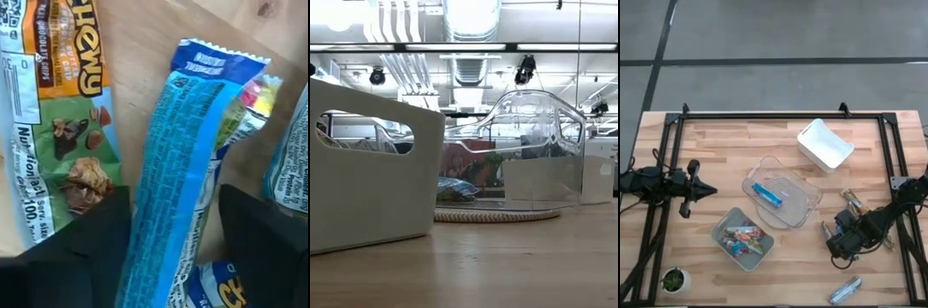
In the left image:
| end effector lateral offset to the blue-wrapped bar at column 176, row 163 | Left: 0.4 cm |
| end effector lateral offset to the orange label at column 57, row 55 | Left: 4.3 cm |
